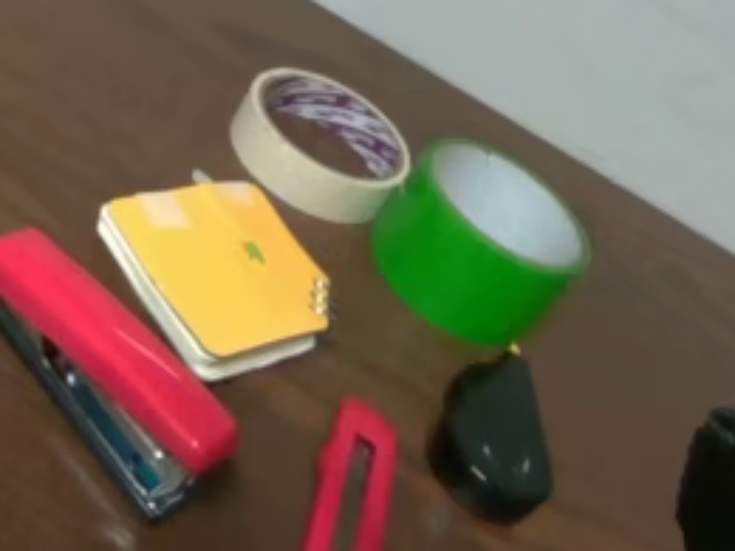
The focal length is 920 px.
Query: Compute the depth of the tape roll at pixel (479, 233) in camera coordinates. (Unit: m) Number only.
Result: 0.385
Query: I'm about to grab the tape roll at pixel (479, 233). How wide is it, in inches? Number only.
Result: 3.1
